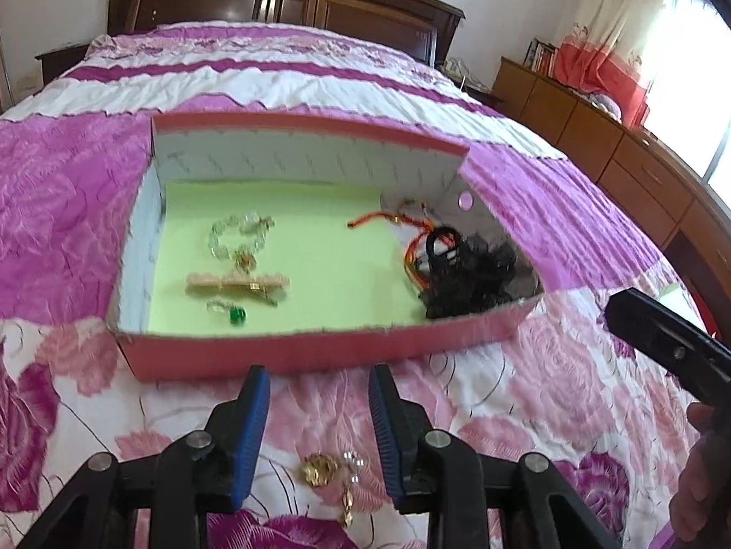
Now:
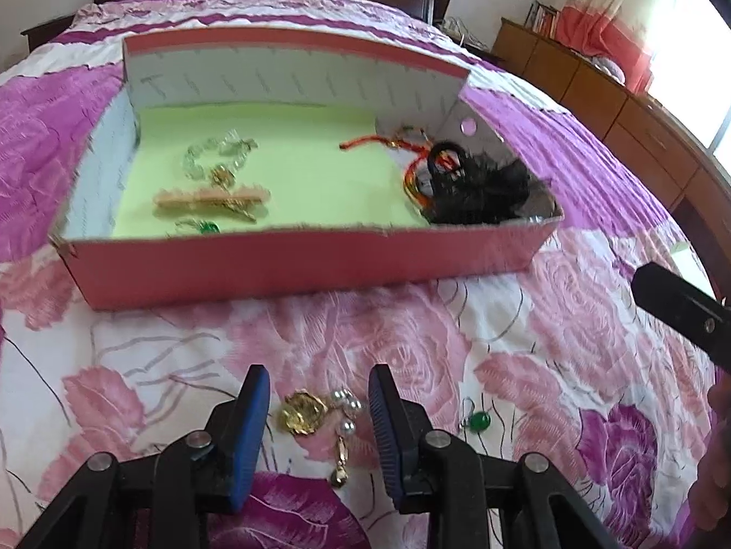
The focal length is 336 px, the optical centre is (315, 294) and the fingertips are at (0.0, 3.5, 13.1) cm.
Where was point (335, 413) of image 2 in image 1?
[343, 469]
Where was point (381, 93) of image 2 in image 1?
[386, 171]
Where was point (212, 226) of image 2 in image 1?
[240, 311]
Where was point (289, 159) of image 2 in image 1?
[303, 240]
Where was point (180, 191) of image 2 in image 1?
[210, 275]
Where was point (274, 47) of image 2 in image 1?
[290, 131]
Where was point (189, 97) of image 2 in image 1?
[211, 173]
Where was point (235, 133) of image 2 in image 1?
[255, 214]
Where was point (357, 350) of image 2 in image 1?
[361, 418]
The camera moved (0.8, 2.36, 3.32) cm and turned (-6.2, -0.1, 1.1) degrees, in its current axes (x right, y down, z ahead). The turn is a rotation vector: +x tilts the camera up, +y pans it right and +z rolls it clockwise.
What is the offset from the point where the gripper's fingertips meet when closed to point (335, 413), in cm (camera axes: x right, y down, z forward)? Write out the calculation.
Same point in image 1: (343, 469)
Lens distortion: too large to triangulate
Estimated depth ≈ 12.7 cm
Right of the camera ≈ 0.8 cm
Down from the camera ≈ 4.7 cm
Offset = (right, down, depth) - fingertips = (0.8, 4.7, 12.7) - (0.0, 3.5, 13.1) = (0.8, 1.2, -0.4) cm
Between the fingers? maybe
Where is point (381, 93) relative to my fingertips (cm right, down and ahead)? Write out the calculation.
Same point in image 1: (386, 171)
Lens distortion: too large to triangulate
Estimated depth ≈ 23.3 cm
Right of the camera ≈ 5.4 cm
Down from the camera ≈ -16.3 cm
Offset = (right, down, depth) - fingertips = (5.4, -16.3, 23.3) - (0.0, 3.5, 13.1) = (5.4, -19.8, 10.2) cm
Between the fingers? no
